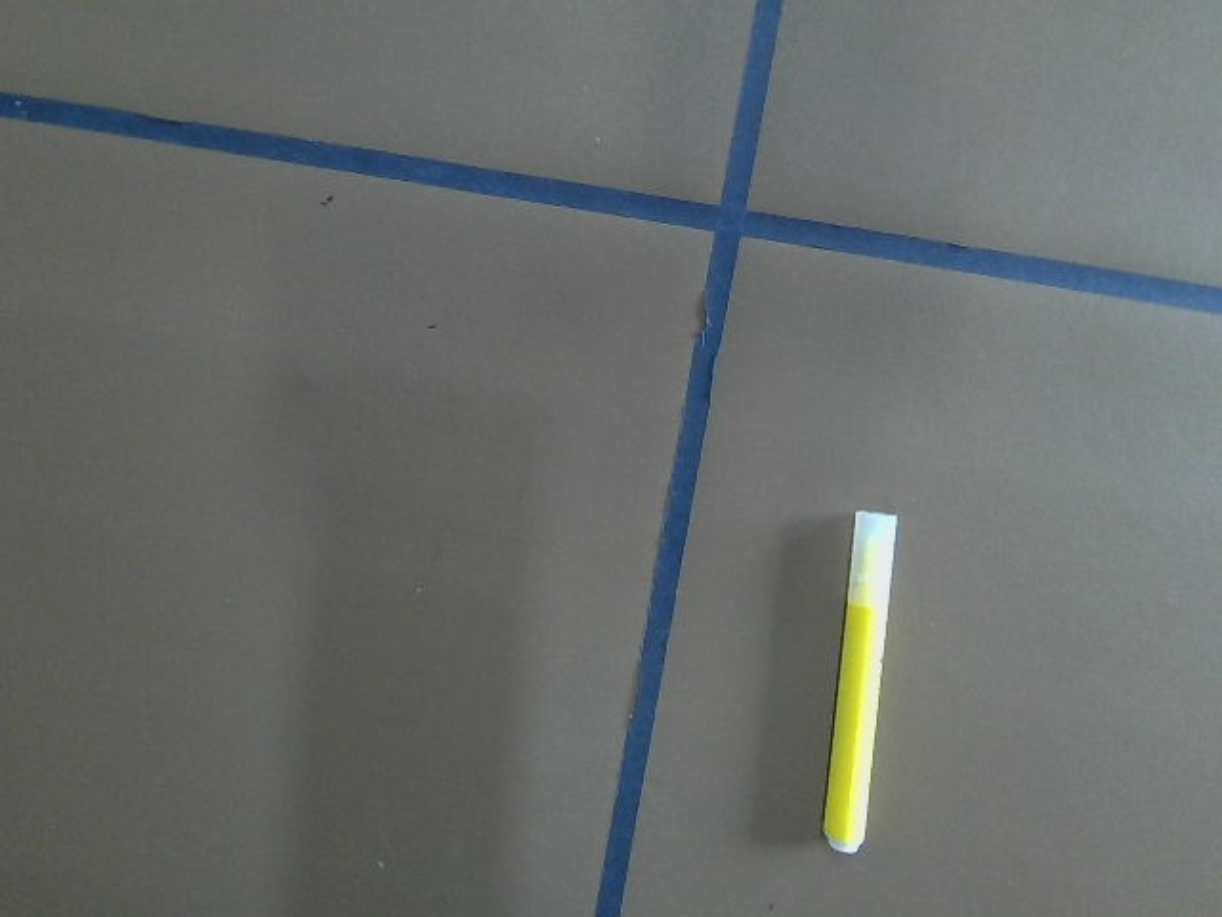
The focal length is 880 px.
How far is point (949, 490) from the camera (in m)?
0.349
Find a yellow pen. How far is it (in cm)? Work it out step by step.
Location: (871, 562)
Endpoints: (842, 850), (877, 512)
Size in the image = √((877 − 842)² + (850 − 512)²) = 340 px
Real size ≈ 13.4 cm
Distance = focal length × real size / size in the image = 880 × 13.4 / 340 = 34.7 cm
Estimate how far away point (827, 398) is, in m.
0.349
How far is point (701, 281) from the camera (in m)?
0.349
